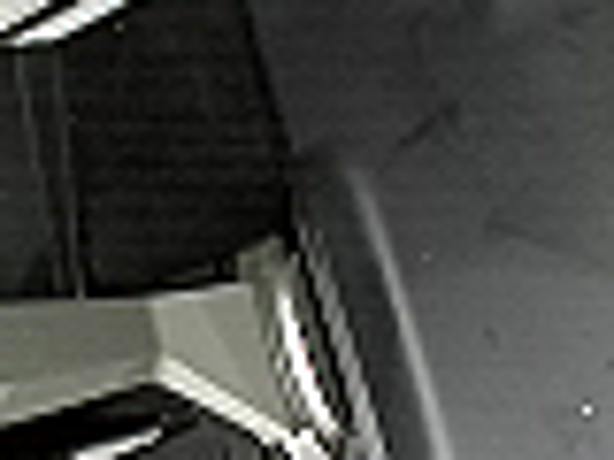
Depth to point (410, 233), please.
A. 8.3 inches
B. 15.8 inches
B.
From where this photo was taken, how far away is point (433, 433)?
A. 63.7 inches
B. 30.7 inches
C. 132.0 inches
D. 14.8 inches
D.
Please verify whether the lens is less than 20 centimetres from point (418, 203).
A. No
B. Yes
A.
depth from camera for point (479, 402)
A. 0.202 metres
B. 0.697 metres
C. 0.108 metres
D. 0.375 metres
D.
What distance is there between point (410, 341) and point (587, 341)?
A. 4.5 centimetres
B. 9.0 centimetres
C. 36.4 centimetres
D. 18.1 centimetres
B.
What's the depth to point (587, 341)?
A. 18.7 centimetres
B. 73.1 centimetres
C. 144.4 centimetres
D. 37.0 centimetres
D.
